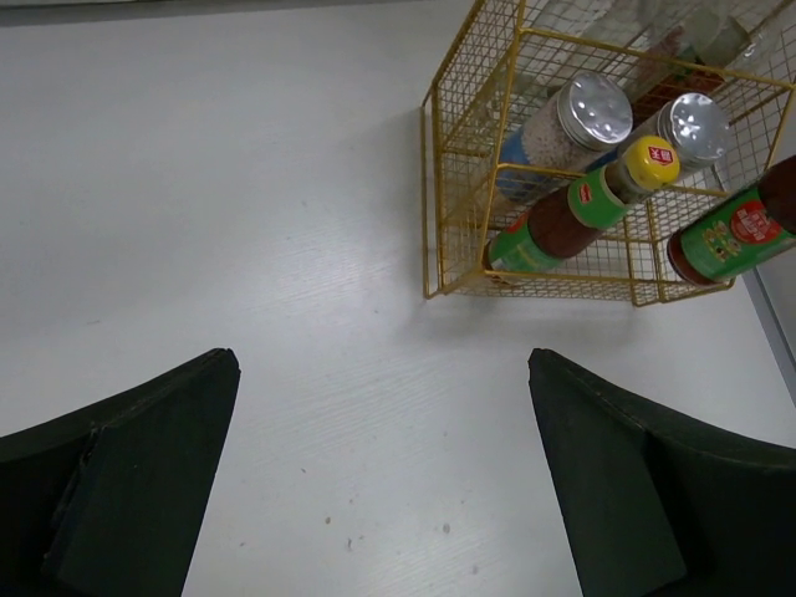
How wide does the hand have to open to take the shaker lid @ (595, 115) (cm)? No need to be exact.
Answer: about 6 centimeters
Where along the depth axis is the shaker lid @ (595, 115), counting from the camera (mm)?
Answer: about 342 millimeters
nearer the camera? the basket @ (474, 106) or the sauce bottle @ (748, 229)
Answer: the sauce bottle
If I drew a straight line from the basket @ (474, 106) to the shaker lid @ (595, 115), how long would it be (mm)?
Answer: about 119 millimeters
